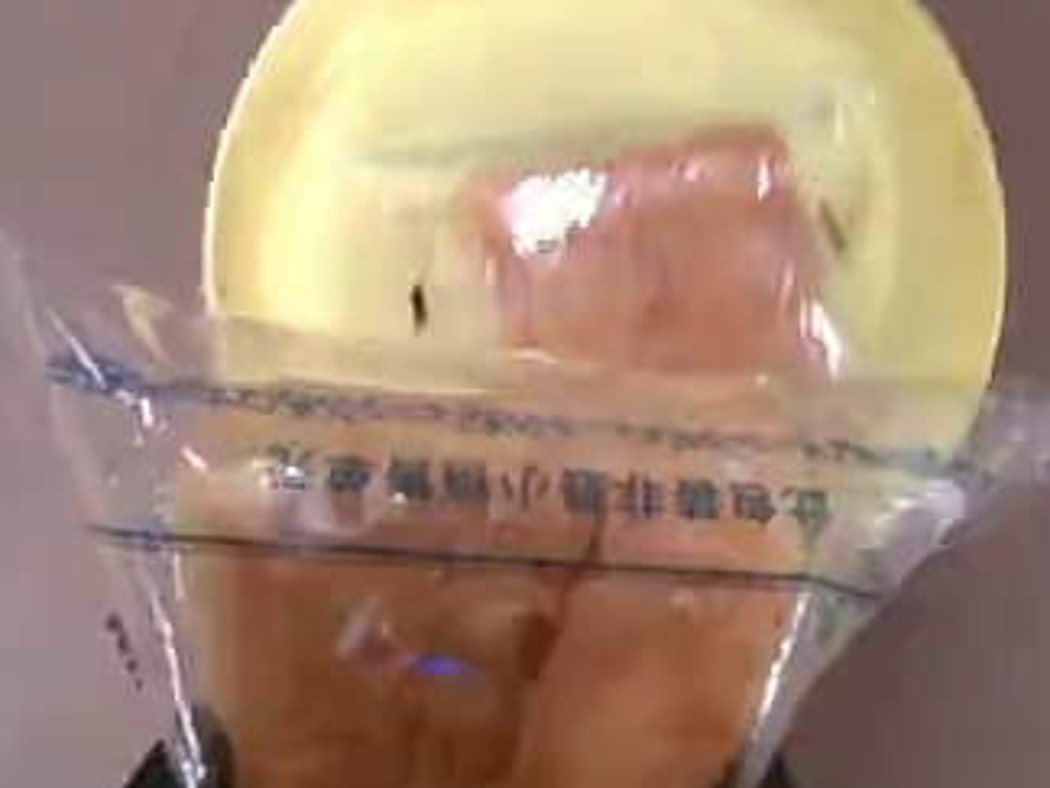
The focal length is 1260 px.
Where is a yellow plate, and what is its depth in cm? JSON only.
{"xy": [549, 11], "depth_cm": 29.8}
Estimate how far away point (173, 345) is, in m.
0.262
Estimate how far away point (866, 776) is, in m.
0.311
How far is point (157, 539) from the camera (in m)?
0.137
